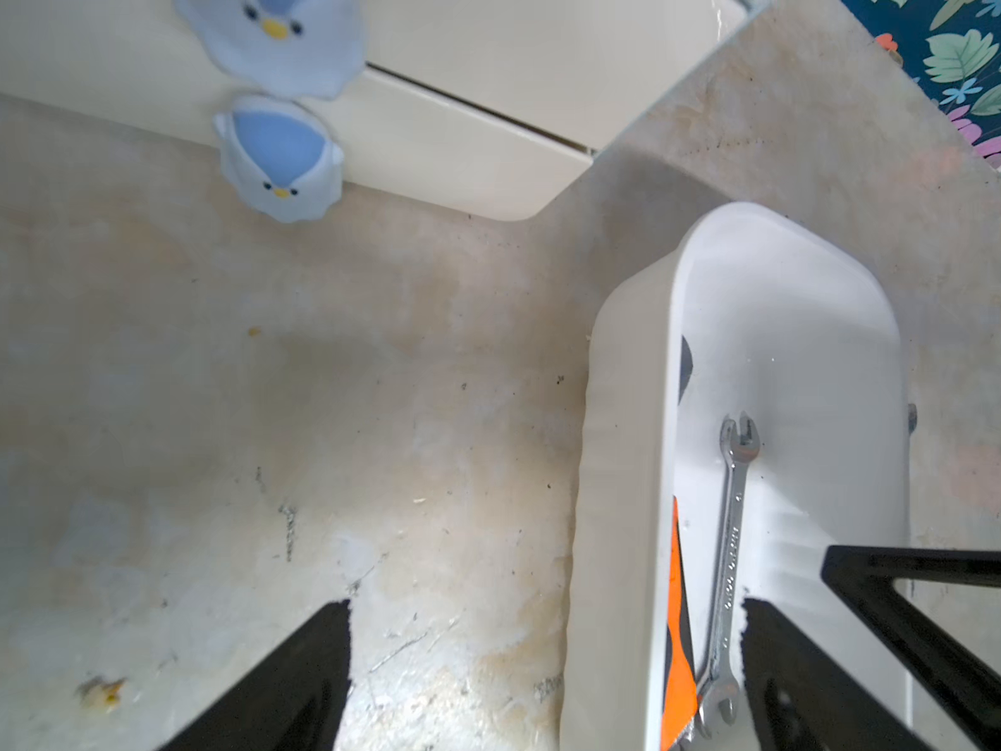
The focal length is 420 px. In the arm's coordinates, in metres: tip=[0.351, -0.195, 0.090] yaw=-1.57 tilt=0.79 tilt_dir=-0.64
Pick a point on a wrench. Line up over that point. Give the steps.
Wrench: at (736, 438)
Where the gripper would land: (456, 550)
Offset right in the image ≈ 0.150 m
Offset up in the image ≈ 0.039 m
Image right, in the arm's axes = (cos(yaw), sin(yaw)) = (cos(-1.57), sin(-1.57)) = (0.001, -1.000)
Image up, in the arm's axes = (-sin(yaw), cos(yaw)) = (1.000, 0.001)
Move = offset right * image right + offset up * image up = 0.150 * (0.001, -1.000) + 0.039 * (1.000, 0.001) = (0.039, -0.150) m
Goal = tip + move = (0.351, -0.195) + (0.039, -0.150) = (0.390, -0.345) m
Length of the move = sqrt(0.039^2 + (-0.150)^2) = 0.155 m
Lined up before moving (within 0.02 m)? 0.155 >= 0.02, so no
